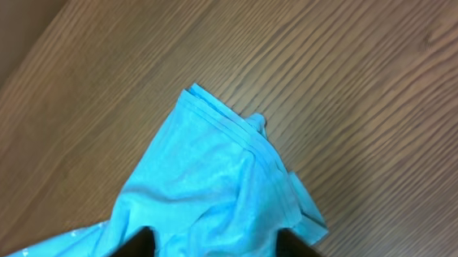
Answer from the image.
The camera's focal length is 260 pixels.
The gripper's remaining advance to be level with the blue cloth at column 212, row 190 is 187 mm.
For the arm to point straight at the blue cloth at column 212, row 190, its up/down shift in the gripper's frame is 106 mm down.
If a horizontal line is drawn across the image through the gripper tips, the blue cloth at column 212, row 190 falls above it.
